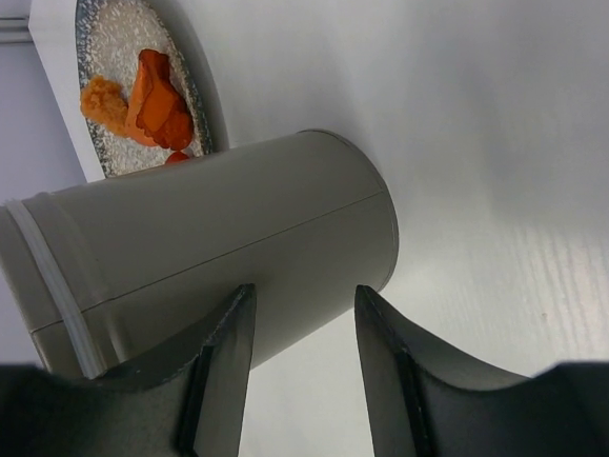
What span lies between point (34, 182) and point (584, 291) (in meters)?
0.75

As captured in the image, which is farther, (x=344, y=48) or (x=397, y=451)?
(x=344, y=48)

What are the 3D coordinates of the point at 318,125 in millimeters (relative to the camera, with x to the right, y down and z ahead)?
(7, -56, 225)

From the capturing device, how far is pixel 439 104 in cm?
16.8

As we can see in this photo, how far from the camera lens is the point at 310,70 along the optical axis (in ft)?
0.71

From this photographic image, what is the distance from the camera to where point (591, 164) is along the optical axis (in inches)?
5.27

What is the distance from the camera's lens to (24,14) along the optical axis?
0.62 m

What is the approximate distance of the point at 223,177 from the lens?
6.73 inches

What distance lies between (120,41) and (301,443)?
0.40 m

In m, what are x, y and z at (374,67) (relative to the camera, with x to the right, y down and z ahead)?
(0.032, -0.072, 0.186)

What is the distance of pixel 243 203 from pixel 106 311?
6.4 centimetres

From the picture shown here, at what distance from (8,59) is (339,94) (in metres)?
0.69

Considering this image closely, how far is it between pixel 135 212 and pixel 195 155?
0.632 ft

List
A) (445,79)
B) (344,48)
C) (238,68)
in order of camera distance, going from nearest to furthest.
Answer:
(445,79) < (344,48) < (238,68)

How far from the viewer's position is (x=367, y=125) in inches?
7.86

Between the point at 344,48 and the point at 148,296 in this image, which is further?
the point at 344,48

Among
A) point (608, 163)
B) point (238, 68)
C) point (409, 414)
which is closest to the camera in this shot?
point (409, 414)

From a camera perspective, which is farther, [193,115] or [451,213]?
[193,115]

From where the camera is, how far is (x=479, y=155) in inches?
6.38

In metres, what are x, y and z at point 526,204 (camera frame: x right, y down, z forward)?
(0.084, -0.009, 0.154)

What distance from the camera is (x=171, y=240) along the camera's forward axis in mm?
145

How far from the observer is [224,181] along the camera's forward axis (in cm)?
16.9

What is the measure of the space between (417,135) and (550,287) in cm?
8.2
